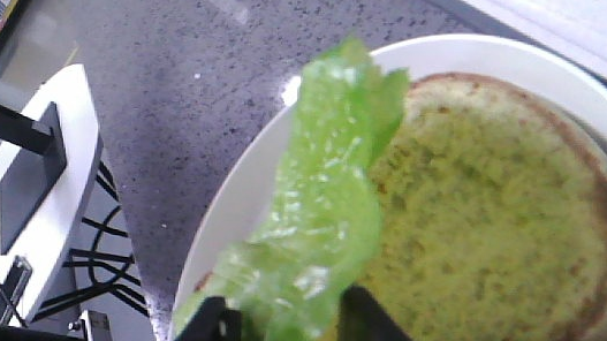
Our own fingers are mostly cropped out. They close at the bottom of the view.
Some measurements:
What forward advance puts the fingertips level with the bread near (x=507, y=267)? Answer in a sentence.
The axial distance from the jaws to the bread near (x=507, y=267) is 2.6 cm.

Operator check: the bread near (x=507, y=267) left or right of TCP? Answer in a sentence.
In the photo, the bread near (x=507, y=267) is found to the right of the gripper.

